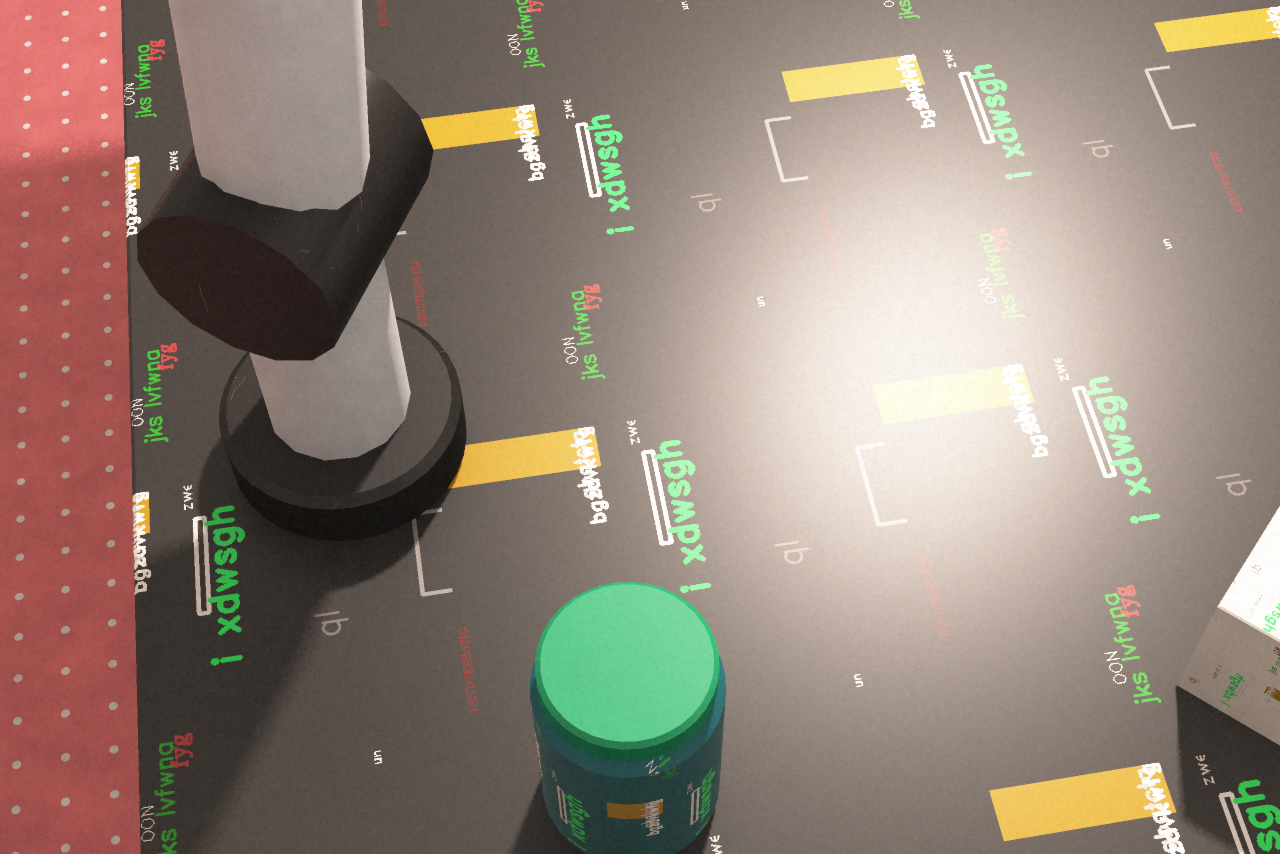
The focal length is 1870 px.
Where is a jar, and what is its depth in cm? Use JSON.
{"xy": [629, 720], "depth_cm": 64.7}
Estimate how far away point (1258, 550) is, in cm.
73.1
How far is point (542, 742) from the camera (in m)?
0.68
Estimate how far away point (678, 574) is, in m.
0.81
